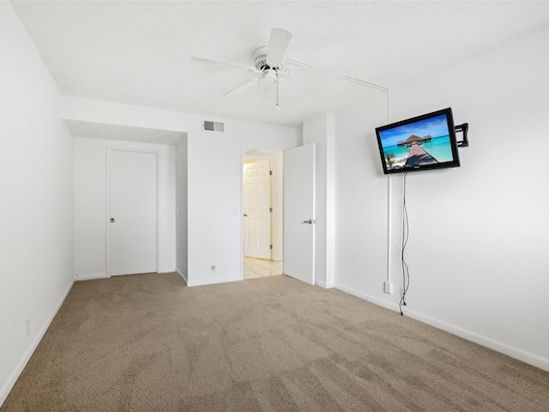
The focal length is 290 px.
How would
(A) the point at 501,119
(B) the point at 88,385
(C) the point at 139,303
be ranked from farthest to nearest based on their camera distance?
(C) the point at 139,303 → (A) the point at 501,119 → (B) the point at 88,385

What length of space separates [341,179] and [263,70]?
1.99 metres

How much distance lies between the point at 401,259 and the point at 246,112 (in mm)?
2746

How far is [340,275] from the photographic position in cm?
409

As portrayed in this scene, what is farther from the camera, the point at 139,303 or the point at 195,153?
the point at 195,153

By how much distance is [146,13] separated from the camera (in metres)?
1.97

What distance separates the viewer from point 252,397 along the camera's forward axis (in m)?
1.84

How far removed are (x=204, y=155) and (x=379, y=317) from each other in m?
3.09

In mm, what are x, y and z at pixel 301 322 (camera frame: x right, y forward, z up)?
(268, 2973, -1177)

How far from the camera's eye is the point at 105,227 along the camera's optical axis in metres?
4.71

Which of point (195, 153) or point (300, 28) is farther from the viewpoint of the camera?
point (195, 153)

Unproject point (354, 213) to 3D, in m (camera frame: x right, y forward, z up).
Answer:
(1.04, 3.84, -0.09)

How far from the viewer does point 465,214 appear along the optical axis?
2643 millimetres

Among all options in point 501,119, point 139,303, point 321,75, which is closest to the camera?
point 501,119

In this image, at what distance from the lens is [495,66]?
2.43m

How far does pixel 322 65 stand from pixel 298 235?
2537 mm

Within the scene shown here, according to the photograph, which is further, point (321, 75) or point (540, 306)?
point (321, 75)

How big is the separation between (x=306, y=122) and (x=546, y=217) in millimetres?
3109

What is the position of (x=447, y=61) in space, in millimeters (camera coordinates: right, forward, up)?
(1562, 2651, 1301)

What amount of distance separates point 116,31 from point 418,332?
357 centimetres

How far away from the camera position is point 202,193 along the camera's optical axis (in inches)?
169

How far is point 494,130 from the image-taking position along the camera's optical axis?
243cm

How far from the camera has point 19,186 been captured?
2.05 metres
